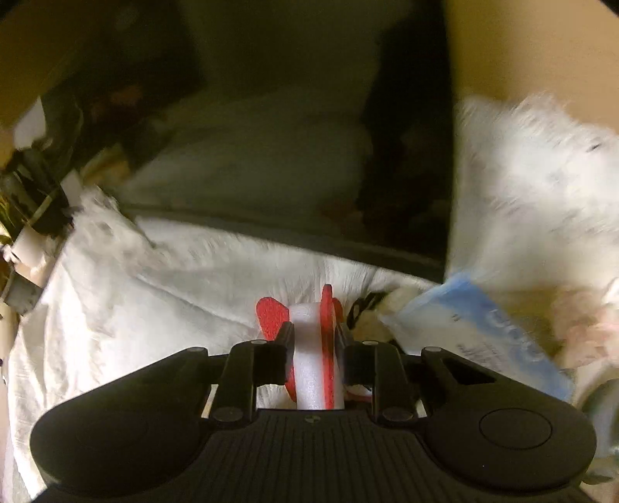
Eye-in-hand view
camera to the spot at pixel <291, 246> distance pls
=> About 0.206 m.
How far does the camera sit from the spot at pixel <358, 170>?
=> Its depth is about 0.126 m.
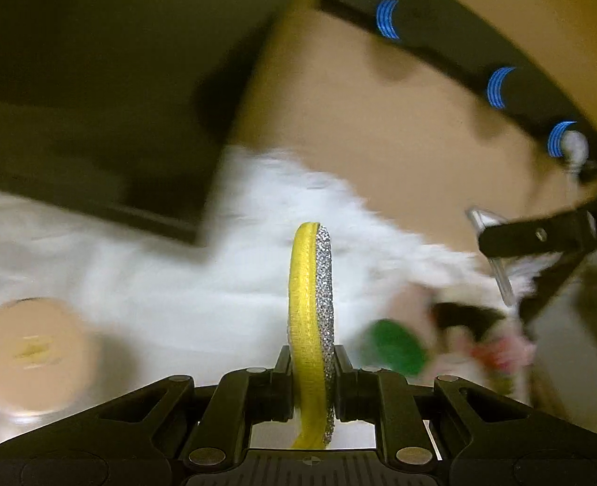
camera to the spot at pixel <499, 231> distance pls
=> About 0.131 m.
How far does the camera sit from the spot at pixel <301, 342>?
=> Its depth is about 0.108 m.
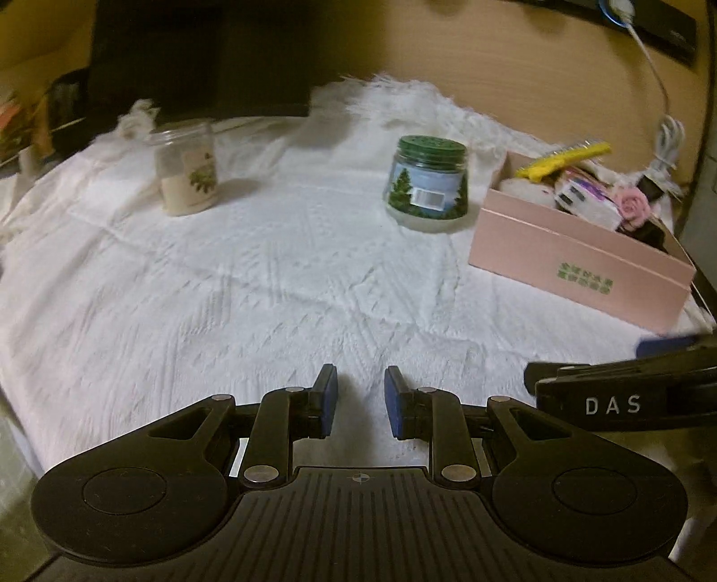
camera to the spot at pixel <188, 377> distance pls
=> About 0.164 m.
How far does the camera sit from the spot at pixel <227, 75>?
=> Its depth is about 0.406 m.
